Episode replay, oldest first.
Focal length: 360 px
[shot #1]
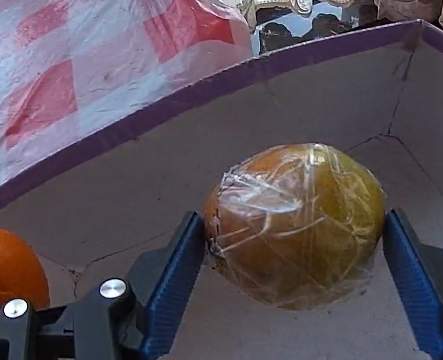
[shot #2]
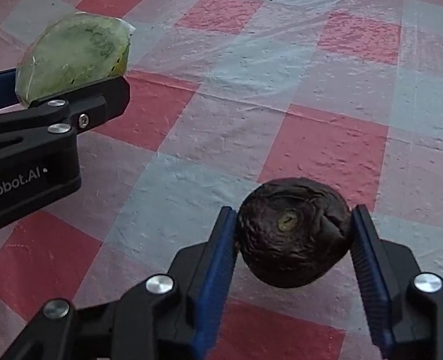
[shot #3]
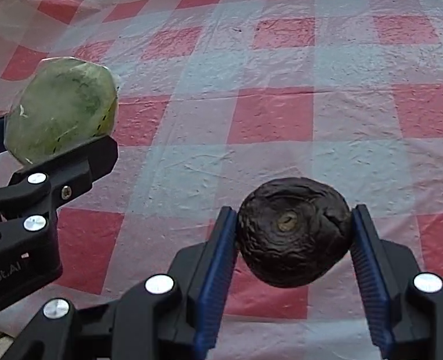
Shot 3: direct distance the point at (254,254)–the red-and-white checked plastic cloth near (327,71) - 193 mm
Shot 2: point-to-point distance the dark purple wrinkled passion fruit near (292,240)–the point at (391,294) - 37 mm
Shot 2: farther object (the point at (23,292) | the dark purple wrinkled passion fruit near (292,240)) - The point at (23,292)
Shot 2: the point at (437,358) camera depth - 53 mm
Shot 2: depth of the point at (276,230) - 108 mm
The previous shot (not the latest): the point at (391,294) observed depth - 72 mm
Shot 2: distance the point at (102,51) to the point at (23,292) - 122 mm
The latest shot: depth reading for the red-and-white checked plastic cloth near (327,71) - 255 mm
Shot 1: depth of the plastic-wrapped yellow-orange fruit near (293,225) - 96 mm
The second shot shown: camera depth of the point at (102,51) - 152 mm
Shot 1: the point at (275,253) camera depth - 96 mm
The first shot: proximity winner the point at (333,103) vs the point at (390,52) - The point at (390,52)
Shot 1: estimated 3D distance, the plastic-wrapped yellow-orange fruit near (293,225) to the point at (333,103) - 144 mm
